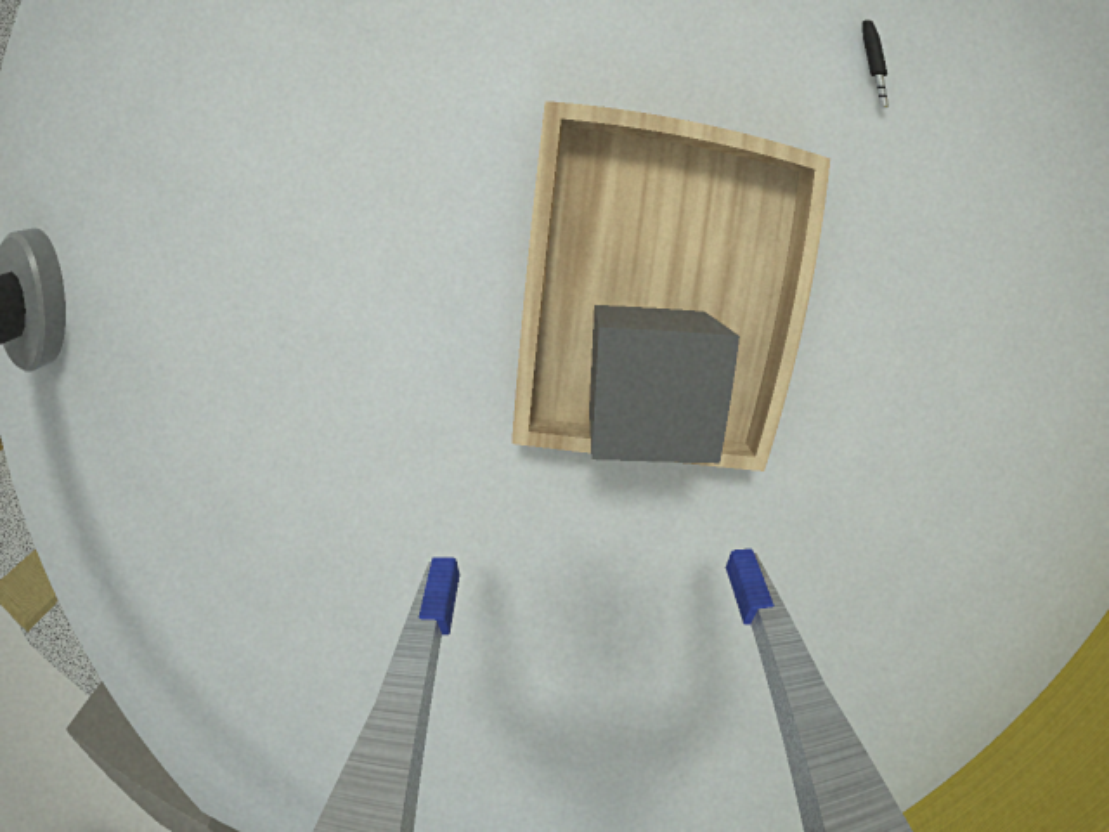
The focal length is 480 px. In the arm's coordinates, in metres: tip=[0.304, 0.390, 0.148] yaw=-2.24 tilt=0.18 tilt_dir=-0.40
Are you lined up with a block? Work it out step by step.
Block: pixel (659, 385)
Spot straight below the gripper: (592, 481)
Gap right in the picture: about 0.016 m
Gap up in the picture: about 0.056 m
Picture right, in the arm's axes = (cos(yaw), sin(yaw)) = (cos(-2.24), sin(-2.24)) = (-0.620, -0.784)
Picture up, in the arm's axes = (-sin(yaw), cos(yaw)) = (0.784, -0.620)
Move = gap right * picture right + gap up * picture up = 0.016 * (-0.620, -0.784) + 0.056 * (0.784, -0.620) = (0.034, -0.047) m
Goal = tip + move = (0.304, 0.390) + (0.034, -0.047) = (0.338, 0.343) m
Length of the move = sqrt(0.034^2 + (-0.047)^2) = 0.058 m
Lined up (within 0.02 m)? 0.058 >= 0.02, so no
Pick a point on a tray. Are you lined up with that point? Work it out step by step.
Tray: pixel (664, 250)
Spot straight below the gripper: (592, 481)
Gap right in the picture: about 0.023 m
Gap up in the picture: about 0.091 m
Picture right, in the arm's axes = (cos(yaw), sin(yaw)) = (cos(-2.24), sin(-2.24)) = (-0.620, -0.784)
Picture up, in the arm's axes = (-sin(yaw), cos(yaw)) = (0.784, -0.620)
Move = gap right * picture right + gap up * picture up = 0.023 * (-0.620, -0.784) + 0.091 * (0.784, -0.620) = (0.057, -0.074) m
Goal = tip + move = (0.304, 0.390) + (0.057, -0.074) = (0.361, 0.316) m
Length of the move = sqrt(0.057^2 + (-0.074)^2) = 0.093 m
Lined up (within 0.02 m)? 0.093 >= 0.02, so no
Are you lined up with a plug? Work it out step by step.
Plug: pixel (875, 59)
Spot straight below the gripper: (592, 481)
Gap right in the picture: about 0.107 m
Gap up in the picture: about 0.176 m
Picture right, in the arm's axes = (cos(yaw), sin(yaw)) = (cos(-2.24), sin(-2.24)) = (-0.620, -0.784)
Picture up, in the arm's axes = (-sin(yaw), cos(yaw)) = (0.784, -0.620)
Move = gap right * picture right + gap up * picture up = 0.107 * (-0.620, -0.784) + 0.176 * (0.784, -0.620) = (0.072, -0.193) m
Goal = tip + move = (0.304, 0.390) + (0.072, -0.193) = (0.376, 0.197) m
Length of the move = sqrt(0.072^2 + (-0.193)^2) = 0.206 m
Lined up (within 0.02 m)? 0.206 >= 0.02, so no
